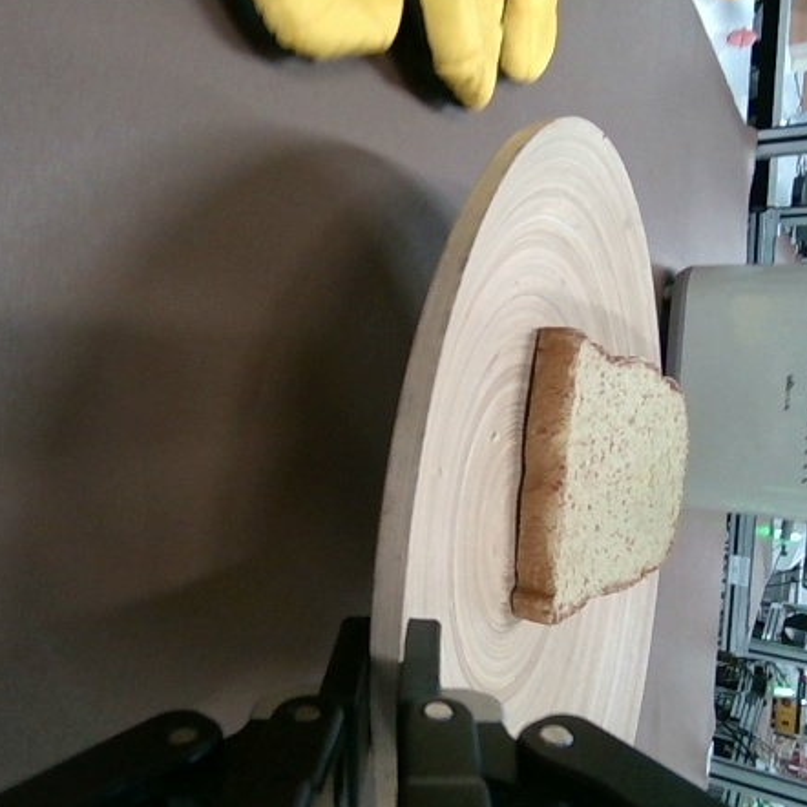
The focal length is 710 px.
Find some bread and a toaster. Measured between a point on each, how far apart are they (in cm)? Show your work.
Bread: at (601, 477), depth ~ 28.2 cm
Toaster: at (775, 395), depth ~ 65.5 cm
Offset across the image ~ 25.5 cm
Depth offset = 65.5 - 28.2 = 37.3 cm
Distance = sqrt(offset across the image**2 + depth offset**2) = sqrt(25.5**2 + 37.3**2) = 45.2 cm
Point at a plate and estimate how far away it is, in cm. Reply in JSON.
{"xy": [537, 303], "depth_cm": 25.6}
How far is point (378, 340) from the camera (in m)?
0.273
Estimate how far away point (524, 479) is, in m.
0.258
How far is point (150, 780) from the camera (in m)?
0.101
